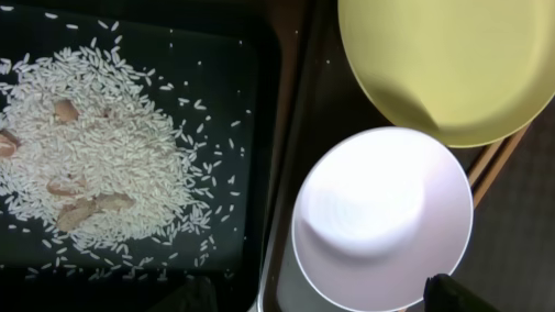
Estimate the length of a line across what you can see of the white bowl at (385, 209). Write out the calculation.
Real span: about 12.0 cm
Opposite edges: (310, 283), (452, 156)
Apparent span = sqrt((452 - 310)^2 + (283 - 156)^2) = 191 px
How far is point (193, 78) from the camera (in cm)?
22.7
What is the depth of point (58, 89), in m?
0.21
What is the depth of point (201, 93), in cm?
22.9
